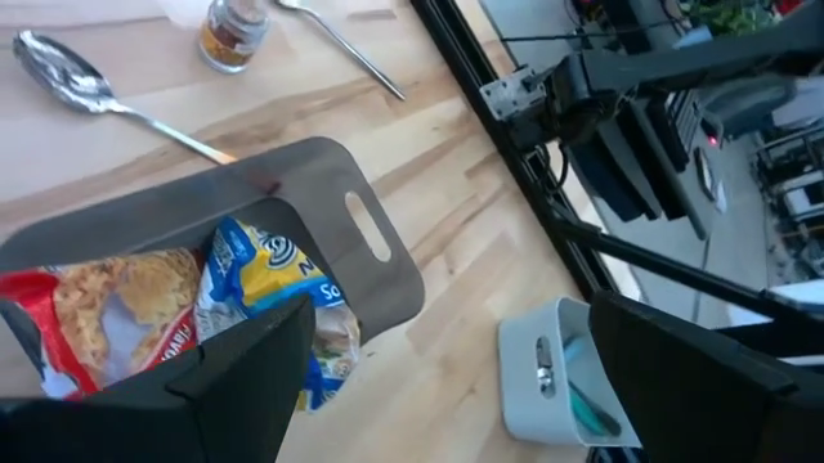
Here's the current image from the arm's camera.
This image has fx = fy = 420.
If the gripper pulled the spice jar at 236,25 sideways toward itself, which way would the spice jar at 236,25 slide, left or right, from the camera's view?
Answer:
right
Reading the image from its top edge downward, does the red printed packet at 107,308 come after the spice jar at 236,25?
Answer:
yes
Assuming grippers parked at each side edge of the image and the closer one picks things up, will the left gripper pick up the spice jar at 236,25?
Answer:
yes
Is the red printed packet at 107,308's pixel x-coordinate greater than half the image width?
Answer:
no
